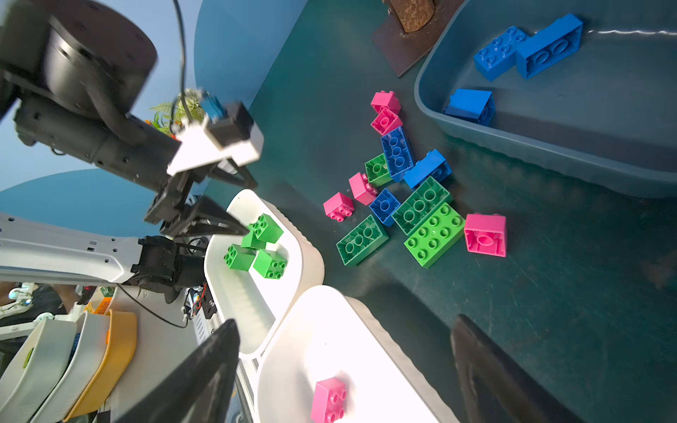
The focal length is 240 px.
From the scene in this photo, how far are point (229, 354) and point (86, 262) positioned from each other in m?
0.461

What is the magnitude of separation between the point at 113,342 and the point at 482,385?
862mm

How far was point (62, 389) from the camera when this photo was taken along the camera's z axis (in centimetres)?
54.0

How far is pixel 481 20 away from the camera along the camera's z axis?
0.281 m

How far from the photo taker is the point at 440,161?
0.263 metres

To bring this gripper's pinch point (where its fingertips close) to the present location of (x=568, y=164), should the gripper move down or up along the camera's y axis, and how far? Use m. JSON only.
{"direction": "up", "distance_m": 0.072}

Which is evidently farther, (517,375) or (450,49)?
(450,49)

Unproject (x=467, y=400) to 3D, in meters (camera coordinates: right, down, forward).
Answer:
(0.045, 0.069, 0.084)

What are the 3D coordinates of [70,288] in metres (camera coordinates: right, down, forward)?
(-0.939, 0.310, 0.826)

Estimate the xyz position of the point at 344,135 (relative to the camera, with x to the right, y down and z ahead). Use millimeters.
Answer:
(7, -96, 414)

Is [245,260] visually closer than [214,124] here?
No

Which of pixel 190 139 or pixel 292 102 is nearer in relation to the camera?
pixel 190 139

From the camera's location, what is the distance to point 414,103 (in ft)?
1.134

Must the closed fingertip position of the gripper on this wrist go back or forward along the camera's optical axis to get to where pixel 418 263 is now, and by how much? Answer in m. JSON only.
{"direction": "forward", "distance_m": 0.179}

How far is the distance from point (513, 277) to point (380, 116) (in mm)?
243

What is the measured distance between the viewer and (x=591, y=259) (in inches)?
7.53

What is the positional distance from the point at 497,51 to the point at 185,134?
355 mm

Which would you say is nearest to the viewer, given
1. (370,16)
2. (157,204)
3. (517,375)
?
(517,375)

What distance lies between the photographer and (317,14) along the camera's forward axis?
626 millimetres

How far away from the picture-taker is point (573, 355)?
0.182 m

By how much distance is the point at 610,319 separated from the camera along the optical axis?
6.96 inches

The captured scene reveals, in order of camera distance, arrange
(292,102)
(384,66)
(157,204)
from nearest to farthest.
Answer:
1. (157,204)
2. (384,66)
3. (292,102)

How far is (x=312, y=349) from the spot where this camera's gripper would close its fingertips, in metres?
0.256

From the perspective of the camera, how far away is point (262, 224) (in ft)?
1.355

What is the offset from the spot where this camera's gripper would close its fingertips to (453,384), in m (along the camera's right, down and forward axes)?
(0.106, 0.115, 0.126)

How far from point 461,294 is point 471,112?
179mm

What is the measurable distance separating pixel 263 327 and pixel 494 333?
11.98 inches
